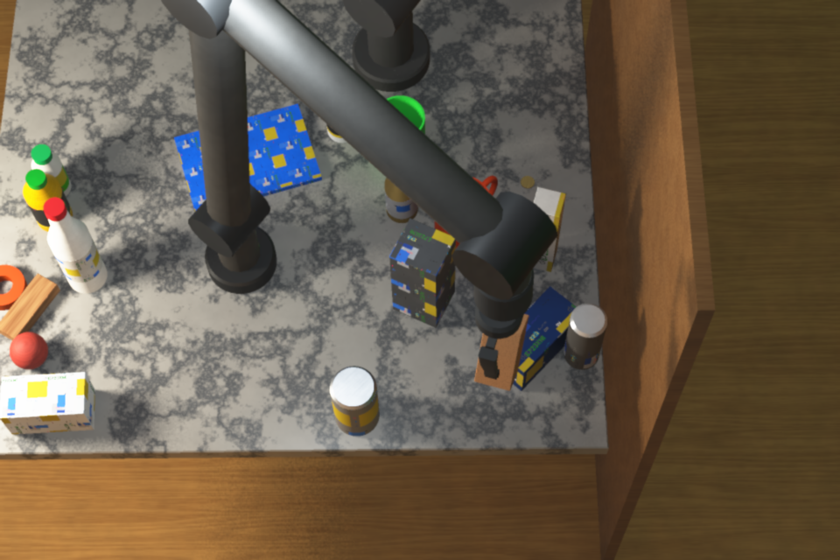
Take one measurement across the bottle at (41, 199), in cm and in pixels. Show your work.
True span ≈ 5.5 cm
Edges: (29, 206), (62, 189)
Span in pixels = √((62 - 29)² + (206 - 189)²) = 37 px
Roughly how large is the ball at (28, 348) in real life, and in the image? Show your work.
True span ≈ 5.5 cm
Edges: (28, 332), (28, 369)
Span in pixels = 369 - 332 = 37 px
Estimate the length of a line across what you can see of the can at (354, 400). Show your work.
True span ≈ 6.4 cm
Edges: (332, 404), (377, 397)
Span in pixels = √((377 - 332)² + (404 - 397)²) = 46 px
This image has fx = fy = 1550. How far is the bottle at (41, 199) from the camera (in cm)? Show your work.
Distance = focal length · true span / span in pixels = 1550 · 5.5 / 37 = 230.4 cm
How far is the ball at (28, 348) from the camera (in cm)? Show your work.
Distance = focal length · true span / span in pixels = 1550 · 5.5 / 37 = 230.4 cm
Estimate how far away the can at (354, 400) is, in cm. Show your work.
Distance = focal length · true span / span in pixels = 1550 · 6.4 / 46 = 215.7 cm
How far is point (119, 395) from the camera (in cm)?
230.2
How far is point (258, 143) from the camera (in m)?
2.465
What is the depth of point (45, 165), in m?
2.357
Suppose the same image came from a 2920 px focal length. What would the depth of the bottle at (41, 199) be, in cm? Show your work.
Distance = focal length · true span / span in pixels = 2920 · 5.5 / 37 = 434.1 cm
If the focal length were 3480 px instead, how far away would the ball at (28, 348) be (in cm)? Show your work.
Distance = focal length · true span / span in pixels = 3480 · 5.5 / 37 = 517.3 cm
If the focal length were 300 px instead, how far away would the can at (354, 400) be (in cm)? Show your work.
Distance = focal length · true span / span in pixels = 300 · 6.4 / 46 = 41.7 cm
